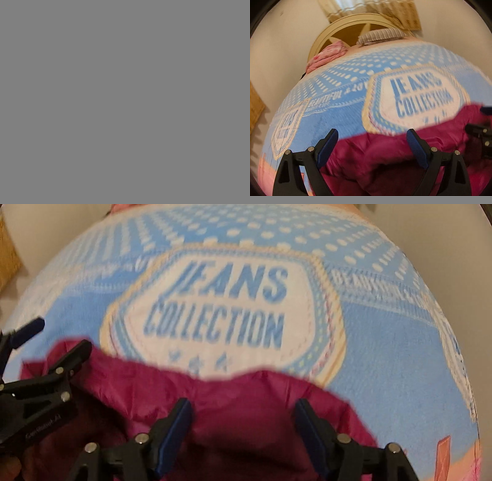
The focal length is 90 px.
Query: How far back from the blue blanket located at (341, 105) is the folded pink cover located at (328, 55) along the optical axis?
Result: About 61.1 cm.
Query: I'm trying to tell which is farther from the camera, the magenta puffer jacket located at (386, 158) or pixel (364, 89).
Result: Pixel (364, 89).
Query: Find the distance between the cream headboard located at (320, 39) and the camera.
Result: About 104.4 cm.
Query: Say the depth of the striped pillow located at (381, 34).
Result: About 87.9 cm.
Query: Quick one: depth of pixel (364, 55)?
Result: About 62.6 cm.
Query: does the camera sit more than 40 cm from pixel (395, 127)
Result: No.
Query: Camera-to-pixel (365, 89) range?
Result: About 29.7 cm.
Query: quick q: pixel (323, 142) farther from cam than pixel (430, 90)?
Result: No.
